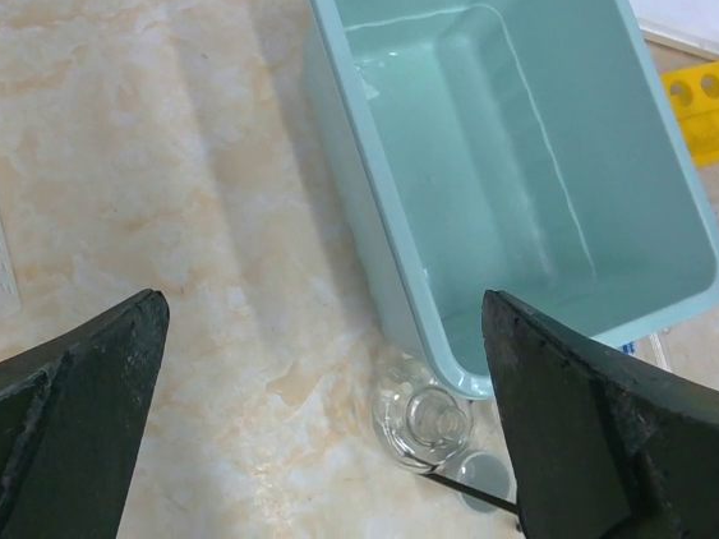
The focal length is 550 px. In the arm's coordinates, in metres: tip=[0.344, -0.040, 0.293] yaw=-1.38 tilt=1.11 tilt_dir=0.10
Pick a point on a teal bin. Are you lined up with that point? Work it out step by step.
Teal bin: at (517, 182)
Where the gripper would land if lowered straight down: (256, 342)
Offset right in the image: about 0.223 m
Offset up in the image: about 0.140 m
Image right, in the arm's axes = (cos(yaw), sin(yaw)) = (cos(-1.38), sin(-1.38)) = (0.190, -0.982)
Image up, in the arm's axes = (-sin(yaw), cos(yaw)) = (0.982, 0.190)
Move = offset right * image right + offset up * image up = 0.223 * (0.190, -0.982) + 0.140 * (0.982, 0.190) = (0.180, -0.192) m
New position = tip + move = (0.344, -0.040) + (0.180, -0.192) = (0.524, -0.232) m
Distance to move = sqrt(0.180^2 + (-0.192)^2) = 0.263 m
Lined up (within 0.02 m)? 0.263 >= 0.02, so no
